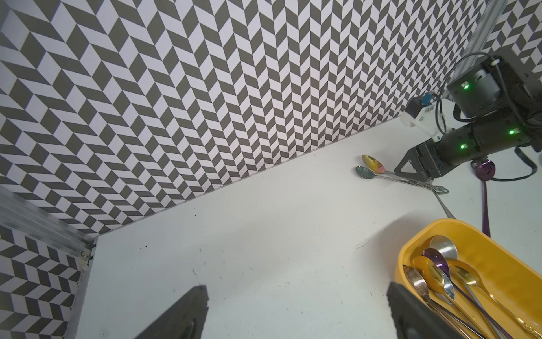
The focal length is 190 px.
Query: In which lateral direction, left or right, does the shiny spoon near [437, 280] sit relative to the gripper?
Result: right
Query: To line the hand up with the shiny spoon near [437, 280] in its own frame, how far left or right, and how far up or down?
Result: right by 9.7 in; down by 7.2 in
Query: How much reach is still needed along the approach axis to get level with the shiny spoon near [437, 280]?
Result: 5.4 in
